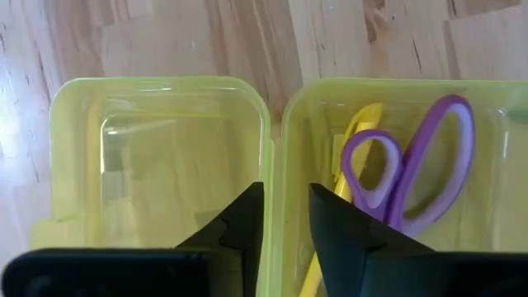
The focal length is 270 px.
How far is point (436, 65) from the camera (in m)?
0.16
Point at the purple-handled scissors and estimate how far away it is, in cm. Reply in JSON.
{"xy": [380, 201], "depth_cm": 15.7}
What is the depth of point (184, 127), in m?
0.18
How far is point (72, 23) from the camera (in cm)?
18.3
